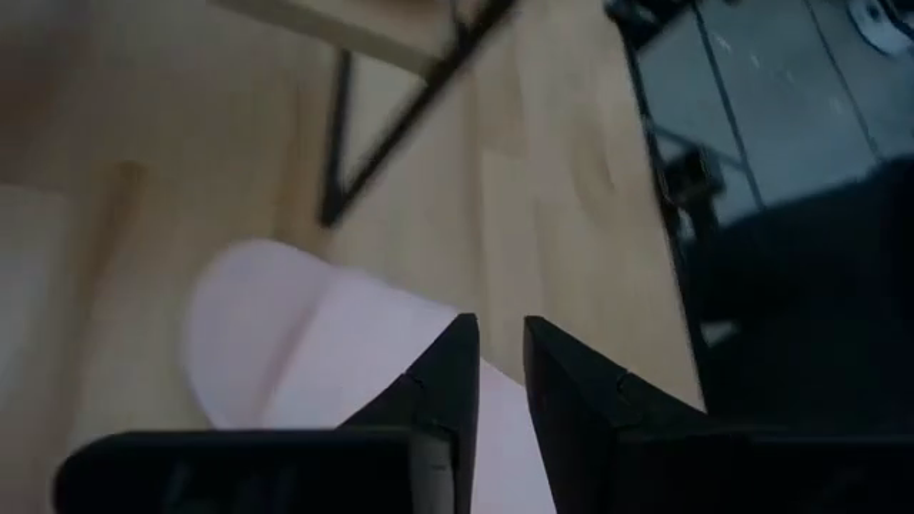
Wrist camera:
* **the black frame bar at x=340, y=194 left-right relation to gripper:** left
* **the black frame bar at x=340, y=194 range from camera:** 282 millimetres
